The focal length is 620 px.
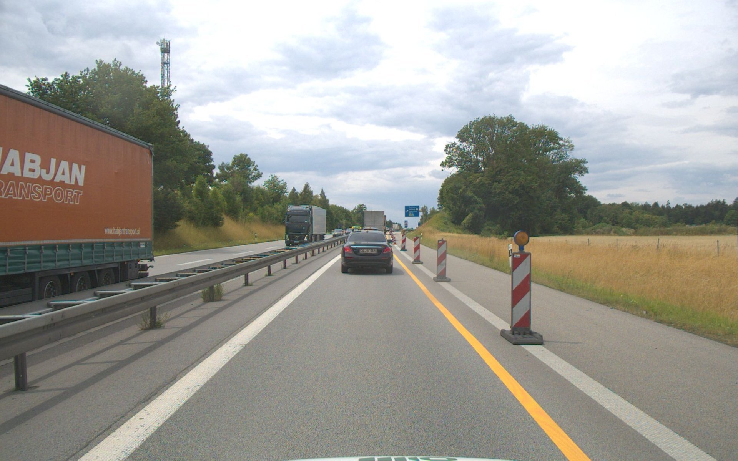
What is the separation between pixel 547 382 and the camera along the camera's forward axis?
631cm

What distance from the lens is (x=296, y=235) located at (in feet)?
204

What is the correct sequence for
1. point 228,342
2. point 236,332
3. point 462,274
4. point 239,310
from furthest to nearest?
point 462,274
point 239,310
point 236,332
point 228,342

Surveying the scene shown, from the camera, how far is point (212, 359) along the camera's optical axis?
730cm

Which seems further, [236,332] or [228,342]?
[236,332]

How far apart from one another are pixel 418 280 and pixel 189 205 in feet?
166

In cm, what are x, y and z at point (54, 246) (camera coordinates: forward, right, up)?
(1225, -633, -38)

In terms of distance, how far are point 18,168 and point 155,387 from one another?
7022mm

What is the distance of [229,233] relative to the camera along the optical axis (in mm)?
75026

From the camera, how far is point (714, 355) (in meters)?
7.68

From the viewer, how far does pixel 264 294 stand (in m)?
14.9

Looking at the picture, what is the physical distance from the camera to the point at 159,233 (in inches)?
720

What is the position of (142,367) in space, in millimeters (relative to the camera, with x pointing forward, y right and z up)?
(7052, -2645, -1524)

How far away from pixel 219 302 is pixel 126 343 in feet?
16.2

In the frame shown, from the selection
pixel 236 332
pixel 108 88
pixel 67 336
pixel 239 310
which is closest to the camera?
pixel 67 336

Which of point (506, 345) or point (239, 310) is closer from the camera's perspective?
point (506, 345)

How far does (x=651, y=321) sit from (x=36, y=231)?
36.5 ft

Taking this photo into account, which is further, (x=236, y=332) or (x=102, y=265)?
(x=102, y=265)

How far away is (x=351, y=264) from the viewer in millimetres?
20423

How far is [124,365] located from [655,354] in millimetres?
6477

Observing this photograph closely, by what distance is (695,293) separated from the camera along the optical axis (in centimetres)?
1682

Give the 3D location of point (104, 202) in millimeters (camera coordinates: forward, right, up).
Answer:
(14558, -6351, 542)

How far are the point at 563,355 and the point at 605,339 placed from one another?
60.8 inches
